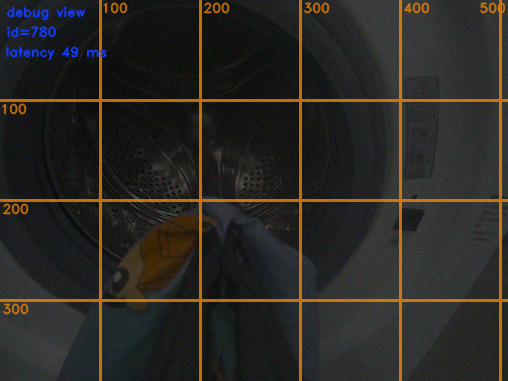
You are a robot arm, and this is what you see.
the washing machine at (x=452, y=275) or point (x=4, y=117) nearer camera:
point (x=4, y=117)
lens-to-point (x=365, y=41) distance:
162 mm
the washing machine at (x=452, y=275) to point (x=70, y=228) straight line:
364 mm
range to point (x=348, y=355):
269 mm
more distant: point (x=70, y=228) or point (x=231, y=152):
point (x=231, y=152)
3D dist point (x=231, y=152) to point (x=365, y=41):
318 mm
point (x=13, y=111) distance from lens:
147 mm
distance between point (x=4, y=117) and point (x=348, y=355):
351 mm
